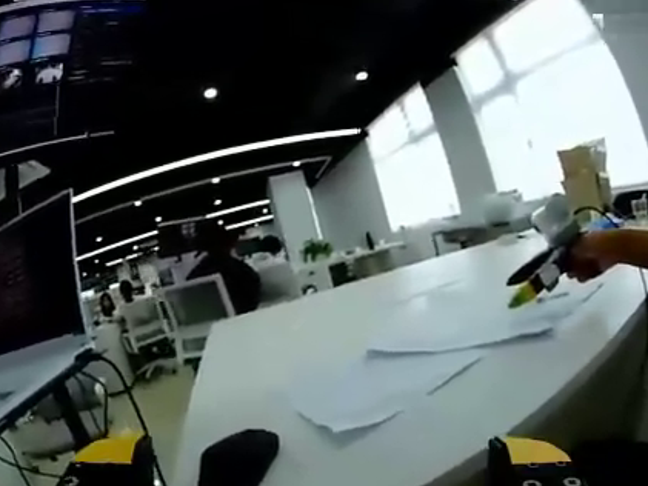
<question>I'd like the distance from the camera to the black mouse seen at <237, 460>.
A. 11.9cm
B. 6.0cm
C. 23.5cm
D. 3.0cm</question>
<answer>C.</answer>
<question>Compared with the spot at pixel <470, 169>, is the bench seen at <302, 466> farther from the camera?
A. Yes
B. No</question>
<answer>B.</answer>
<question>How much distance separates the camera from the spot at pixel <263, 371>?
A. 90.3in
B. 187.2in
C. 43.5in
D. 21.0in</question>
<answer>D.</answer>
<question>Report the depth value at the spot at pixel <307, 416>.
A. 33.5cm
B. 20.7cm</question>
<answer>A.</answer>
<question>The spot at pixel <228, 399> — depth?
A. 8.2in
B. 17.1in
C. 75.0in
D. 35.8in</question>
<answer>B.</answer>
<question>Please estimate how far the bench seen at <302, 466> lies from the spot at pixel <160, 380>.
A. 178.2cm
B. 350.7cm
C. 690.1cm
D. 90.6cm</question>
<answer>B.</answer>
